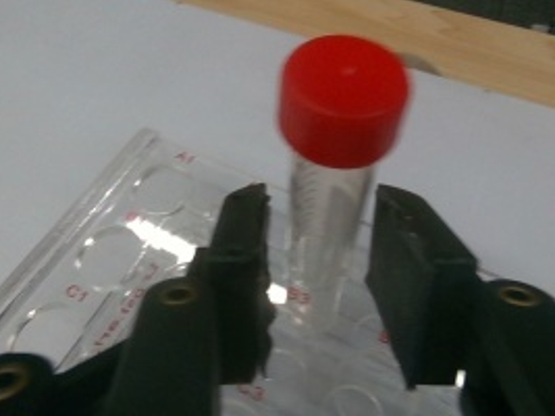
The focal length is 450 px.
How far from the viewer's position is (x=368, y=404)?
6.21 inches

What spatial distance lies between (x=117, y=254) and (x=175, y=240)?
15mm

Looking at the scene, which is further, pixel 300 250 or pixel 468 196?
pixel 468 196

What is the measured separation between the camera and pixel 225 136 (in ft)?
0.76

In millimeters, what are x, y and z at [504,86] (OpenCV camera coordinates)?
(140, -76, 278)

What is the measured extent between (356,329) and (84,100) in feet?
0.62

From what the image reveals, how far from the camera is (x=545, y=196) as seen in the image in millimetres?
210

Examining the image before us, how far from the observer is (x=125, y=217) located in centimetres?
12.5

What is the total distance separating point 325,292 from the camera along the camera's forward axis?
3.73 inches

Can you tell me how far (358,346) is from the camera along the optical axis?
0.17 metres

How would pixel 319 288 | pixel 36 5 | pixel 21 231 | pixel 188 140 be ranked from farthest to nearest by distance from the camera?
pixel 36 5
pixel 188 140
pixel 21 231
pixel 319 288

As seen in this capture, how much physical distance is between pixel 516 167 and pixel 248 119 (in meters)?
0.14

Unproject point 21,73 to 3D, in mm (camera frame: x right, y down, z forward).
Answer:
(-149, -78, 260)

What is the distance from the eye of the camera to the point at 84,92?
0.25 m

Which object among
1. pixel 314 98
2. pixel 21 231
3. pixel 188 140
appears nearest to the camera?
pixel 314 98

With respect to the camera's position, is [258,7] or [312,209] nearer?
[312,209]

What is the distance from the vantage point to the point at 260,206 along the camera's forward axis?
94 mm

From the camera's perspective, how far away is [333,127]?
0.220ft

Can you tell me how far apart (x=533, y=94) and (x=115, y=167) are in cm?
24.7

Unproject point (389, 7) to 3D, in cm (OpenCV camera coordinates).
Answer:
(8.1, -14.6, 32.4)

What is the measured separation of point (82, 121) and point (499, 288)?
0.738ft

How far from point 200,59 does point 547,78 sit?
0.22 m

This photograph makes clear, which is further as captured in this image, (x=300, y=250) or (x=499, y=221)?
(x=499, y=221)
